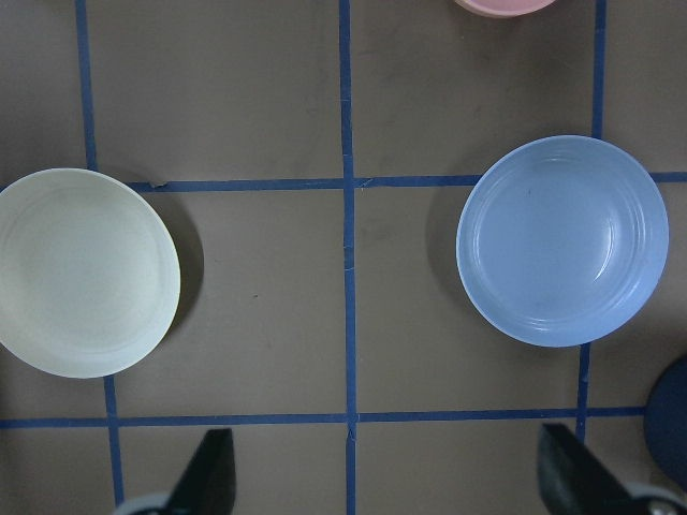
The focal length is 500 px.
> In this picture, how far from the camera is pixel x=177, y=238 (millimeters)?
Somewhere near 492 mm.
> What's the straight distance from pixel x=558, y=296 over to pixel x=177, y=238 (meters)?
Close to 0.382 m.
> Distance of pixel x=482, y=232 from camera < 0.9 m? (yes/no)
Yes
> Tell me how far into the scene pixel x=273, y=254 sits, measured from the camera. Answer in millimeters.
The camera is 495 mm from pixel x=273, y=254.
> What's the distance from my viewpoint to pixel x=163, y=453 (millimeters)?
Maybe 522 mm.
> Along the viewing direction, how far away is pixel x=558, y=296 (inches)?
It's about 19.5 in away.
